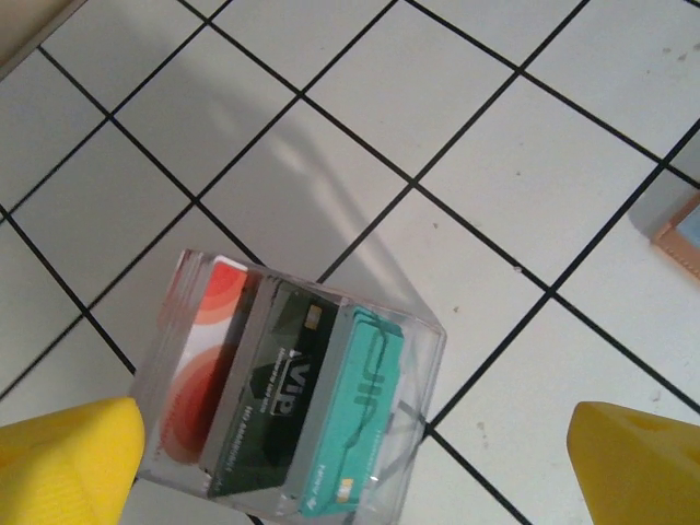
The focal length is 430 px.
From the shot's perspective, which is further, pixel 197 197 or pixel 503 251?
pixel 197 197

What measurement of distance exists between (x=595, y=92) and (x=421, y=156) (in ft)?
0.36

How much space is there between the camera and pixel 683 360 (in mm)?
219

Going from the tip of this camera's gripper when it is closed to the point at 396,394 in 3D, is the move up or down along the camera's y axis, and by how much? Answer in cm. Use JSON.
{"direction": "down", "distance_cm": 3.5}

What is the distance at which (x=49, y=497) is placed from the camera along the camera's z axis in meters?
0.07

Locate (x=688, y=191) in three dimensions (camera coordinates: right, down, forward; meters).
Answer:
(0.189, -0.040, 0.238)

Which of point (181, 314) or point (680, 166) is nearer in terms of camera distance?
point (181, 314)

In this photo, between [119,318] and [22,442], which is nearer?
[22,442]

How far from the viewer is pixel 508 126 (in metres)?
0.26

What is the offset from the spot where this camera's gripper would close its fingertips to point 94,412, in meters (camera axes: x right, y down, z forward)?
(-0.050, -0.006, -0.011)

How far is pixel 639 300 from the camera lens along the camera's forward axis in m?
0.23

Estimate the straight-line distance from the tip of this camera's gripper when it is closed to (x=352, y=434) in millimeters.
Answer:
112

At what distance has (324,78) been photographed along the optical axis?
0.29 meters

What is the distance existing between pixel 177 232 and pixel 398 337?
6.26 inches

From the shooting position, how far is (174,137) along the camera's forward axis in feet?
0.97

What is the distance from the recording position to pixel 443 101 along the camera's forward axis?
0.27 meters

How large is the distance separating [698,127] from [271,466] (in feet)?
0.97

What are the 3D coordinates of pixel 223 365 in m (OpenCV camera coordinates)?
(-0.055, 0.045, 0.192)

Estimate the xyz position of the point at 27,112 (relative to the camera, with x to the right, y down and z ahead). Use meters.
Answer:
(-0.240, -0.114, 0.321)

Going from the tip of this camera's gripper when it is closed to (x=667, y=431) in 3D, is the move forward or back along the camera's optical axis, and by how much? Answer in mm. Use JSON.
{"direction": "back", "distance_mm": 18}

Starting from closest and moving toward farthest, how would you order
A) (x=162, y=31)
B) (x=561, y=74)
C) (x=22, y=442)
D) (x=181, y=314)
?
1. (x=22, y=442)
2. (x=181, y=314)
3. (x=561, y=74)
4. (x=162, y=31)

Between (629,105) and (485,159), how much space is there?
0.09 m

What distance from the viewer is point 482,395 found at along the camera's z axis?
9.01 inches

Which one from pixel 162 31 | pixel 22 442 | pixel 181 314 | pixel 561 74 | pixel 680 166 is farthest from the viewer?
pixel 162 31

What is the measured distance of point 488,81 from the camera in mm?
271

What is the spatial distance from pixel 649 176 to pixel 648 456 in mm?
226

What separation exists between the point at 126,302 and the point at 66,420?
0.21 meters
